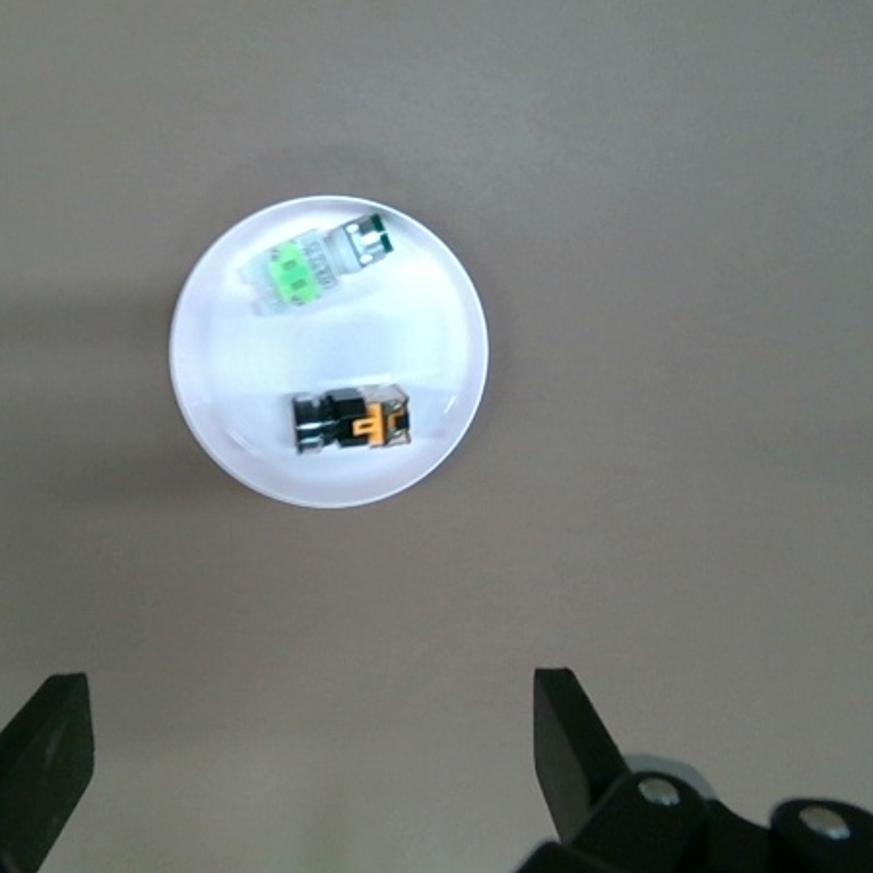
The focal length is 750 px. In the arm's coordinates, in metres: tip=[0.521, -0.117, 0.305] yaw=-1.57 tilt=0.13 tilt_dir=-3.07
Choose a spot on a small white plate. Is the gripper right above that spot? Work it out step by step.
Small white plate: pixel (222, 359)
Going straight down, the gripper lands at: (333, 393)
Offset right in the picture ≈ -0.066 m
Offset up in the picture ≈ 0.018 m
Picture right, in the arm's axes = (cos(yaw), sin(yaw)) = (cos(-1.57), sin(-1.57)) = (0.001, -1.000)
Picture up, in the arm's axes = (-sin(yaw), cos(yaw)) = (1.000, 0.001)
Move = offset right × picture right + offset up × picture up = -0.066 × (0.001, -1.000) + 0.018 × (1.000, 0.001) = (0.018, 0.066) m
Goal = tip + move = (0.521, -0.117) + (0.018, 0.066) = (0.539, -0.051) m
Length of the move = √(0.018² + 0.066²) = 0.068 m
Lined up (within 0.02 m)? 0.068 ≥ 0.02, so no
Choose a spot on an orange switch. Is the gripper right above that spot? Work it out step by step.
Orange switch: pixel (350, 420)
Going straight down, the gripper lands at: (333, 393)
Offset right in the picture ≈ 0.010 m
Offset up in the picture ≈ -0.011 m
Picture right, in the arm's axes = (cos(yaw), sin(yaw)) = (cos(-1.57), sin(-1.57)) = (0.001, -1.000)
Picture up, in the arm's axes = (-sin(yaw), cos(yaw)) = (1.000, 0.001)
Move = offset right × picture right + offset up × picture up = 0.010 × (0.001, -1.000) + (-0.011) × (1.000, 0.001) = (-0.011, -0.010) m
Goal = tip + move = (0.521, -0.117) + (-0.011, -0.010) = (0.510, -0.127) m
Length of the move = √((-0.011)² + (-0.010)²) = 0.015 m
Lined up (within 0.02 m)? 0.015 < 0.02, so yes
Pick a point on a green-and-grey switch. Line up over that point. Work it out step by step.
Green-and-grey switch: pixel (315, 266)
Going straight down, the gripper lands at: (333, 393)
Offset right in the picture ≈ -0.008 m
Offset up in the picture ≈ 0.074 m
Picture right, in the arm's axes = (cos(yaw), sin(yaw)) = (cos(-1.57), sin(-1.57)) = (0.001, -1.000)
Picture up, in the arm's axes = (-sin(yaw), cos(yaw)) = (1.000, 0.001)
Move = offset right × picture right + offset up × picture up = -0.008 × (0.001, -1.000) + 0.074 × (1.000, 0.001) = (0.074, 0.008) m
Goal = tip + move = (0.521, -0.117) + (0.074, 0.008) = (0.595, -0.109) m
Length of the move = √(0.074² + 0.008²) = 0.074 m
Lined up to begin with (within 0.02 m)? 0.074 ≥ 0.02, so no
